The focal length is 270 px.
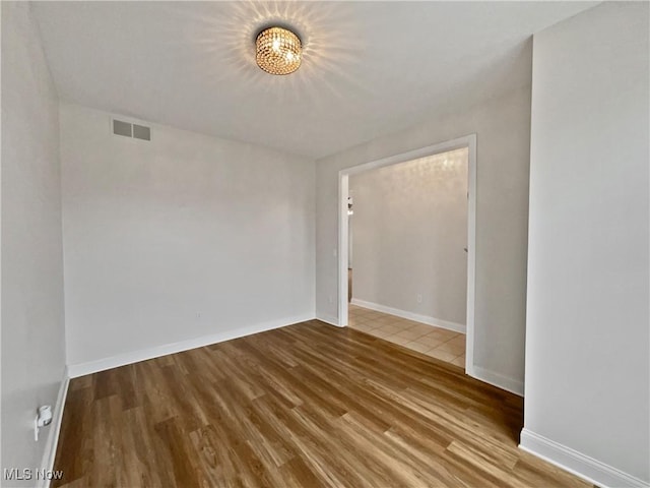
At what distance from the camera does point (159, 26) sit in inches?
63.5

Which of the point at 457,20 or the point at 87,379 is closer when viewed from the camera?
the point at 457,20

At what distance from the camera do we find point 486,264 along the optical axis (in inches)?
99.7

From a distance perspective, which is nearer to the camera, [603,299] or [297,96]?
[603,299]

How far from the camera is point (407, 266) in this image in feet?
14.9

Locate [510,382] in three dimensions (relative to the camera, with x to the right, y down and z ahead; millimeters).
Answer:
(1622, 1213, 2381)

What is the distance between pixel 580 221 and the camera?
4.98ft

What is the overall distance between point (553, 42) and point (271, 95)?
1990mm

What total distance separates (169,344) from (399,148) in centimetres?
352

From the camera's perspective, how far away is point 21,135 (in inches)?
50.1

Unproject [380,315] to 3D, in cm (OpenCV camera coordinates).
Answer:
(95, 123, 467)

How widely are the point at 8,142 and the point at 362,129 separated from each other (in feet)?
9.40

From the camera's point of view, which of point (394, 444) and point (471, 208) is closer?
point (394, 444)

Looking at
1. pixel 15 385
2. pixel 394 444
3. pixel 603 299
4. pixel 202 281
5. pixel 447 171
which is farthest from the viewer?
pixel 447 171

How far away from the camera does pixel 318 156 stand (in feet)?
14.0

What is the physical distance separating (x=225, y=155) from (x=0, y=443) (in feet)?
10.4

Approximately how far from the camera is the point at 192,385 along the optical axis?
2.46 m

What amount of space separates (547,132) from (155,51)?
2.56 metres

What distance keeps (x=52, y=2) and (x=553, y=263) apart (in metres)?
3.13

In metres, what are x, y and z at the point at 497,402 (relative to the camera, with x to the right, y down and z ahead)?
(1.40, 1.28, 2.21)

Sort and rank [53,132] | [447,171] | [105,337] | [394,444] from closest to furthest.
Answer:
[394,444]
[53,132]
[105,337]
[447,171]

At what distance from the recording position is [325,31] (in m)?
1.66

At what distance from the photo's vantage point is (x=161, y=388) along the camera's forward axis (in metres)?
2.41
